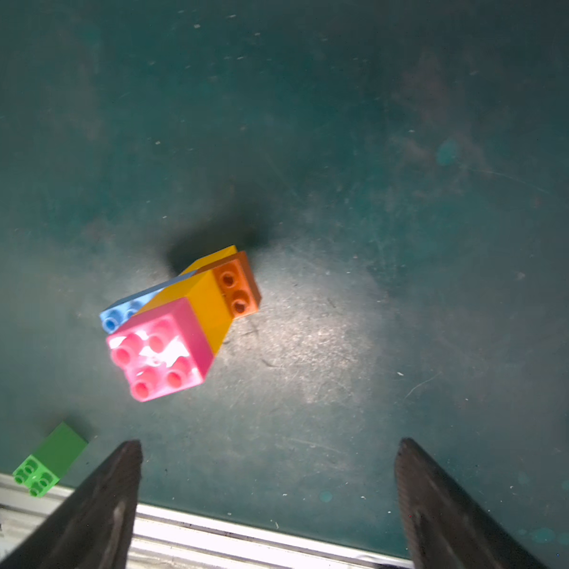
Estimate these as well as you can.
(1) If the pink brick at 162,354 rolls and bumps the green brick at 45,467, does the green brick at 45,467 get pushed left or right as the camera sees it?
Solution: left
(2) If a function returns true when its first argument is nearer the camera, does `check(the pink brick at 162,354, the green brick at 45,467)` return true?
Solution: yes
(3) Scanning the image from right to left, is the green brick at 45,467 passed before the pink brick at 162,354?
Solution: no
